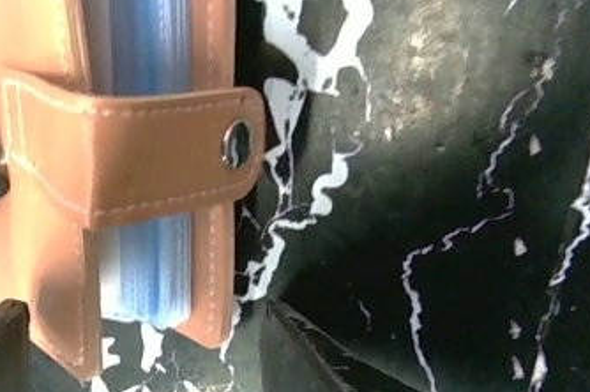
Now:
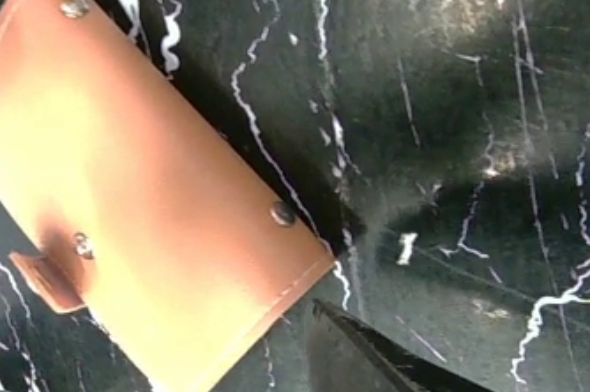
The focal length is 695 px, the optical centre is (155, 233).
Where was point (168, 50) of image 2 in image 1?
[322, 190]
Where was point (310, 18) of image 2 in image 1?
[557, 236]
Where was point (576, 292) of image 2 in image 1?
out of view
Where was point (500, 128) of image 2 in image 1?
out of view
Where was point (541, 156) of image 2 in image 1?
out of view
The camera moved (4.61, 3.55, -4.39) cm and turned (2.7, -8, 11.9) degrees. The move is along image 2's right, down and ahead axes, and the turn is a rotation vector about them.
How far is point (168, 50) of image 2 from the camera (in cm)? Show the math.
Match in image 1: (322, 190)
Lens distortion: small
Without the rotation = (322, 190) rotated by (-2.7, 8, -11.9) degrees = (418, 176)
Shift in x = 418 - 168 = 250 px
Pixels from centre = 418 - 155 = 263 px
Depth = (focal length * move right - pixels from centre * move ahead) / shift = (695 * 4.61 - 263 * (-4.39)) / 250 = (3203.95 - (-1154.57)) / 250 = 4358.52 / 250 = 17.4 cm
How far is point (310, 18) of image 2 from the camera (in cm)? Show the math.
Match in image 1: (557, 236)
Lens distortion: small
Without the rotation = (557, 236) rotated by (-2.7, 8, -11.9) degrees = (692, 169)
Shift in x = 692 - 310 = 382 px
Pixels from centre = 692 - 155 = 537 px
Depth = (focal length * move right - pixels from centre * move ahead) / shift = (695 * 4.61 - 537 * (-4.39)) / 382 = (3203.95 - (-2357.43)) / 382 = 5561.38 / 382 = 14.6 cm
